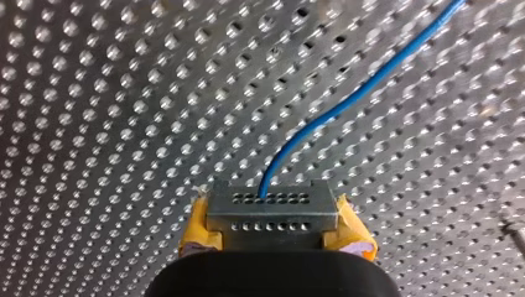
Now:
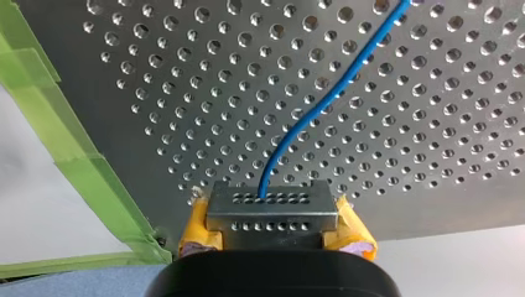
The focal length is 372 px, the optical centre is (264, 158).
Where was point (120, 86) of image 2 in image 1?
out of view
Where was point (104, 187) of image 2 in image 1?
out of view
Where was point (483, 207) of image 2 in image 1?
out of view
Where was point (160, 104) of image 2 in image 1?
out of view
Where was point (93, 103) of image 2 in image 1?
out of view
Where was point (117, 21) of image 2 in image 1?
out of view
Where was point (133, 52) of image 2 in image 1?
out of view
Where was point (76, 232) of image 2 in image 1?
out of view
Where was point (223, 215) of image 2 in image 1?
moved
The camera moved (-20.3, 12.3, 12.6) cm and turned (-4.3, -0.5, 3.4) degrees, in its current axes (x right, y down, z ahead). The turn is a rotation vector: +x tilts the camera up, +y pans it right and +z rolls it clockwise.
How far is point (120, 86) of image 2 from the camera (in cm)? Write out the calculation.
Match in image 1: out of view, so can't triangulate
Estimated depth ≈ 25.7 cm
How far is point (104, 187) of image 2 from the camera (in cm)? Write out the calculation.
Match in image 1: out of view, so can't triangulate
Estimated depth ≈ 32.5 cm
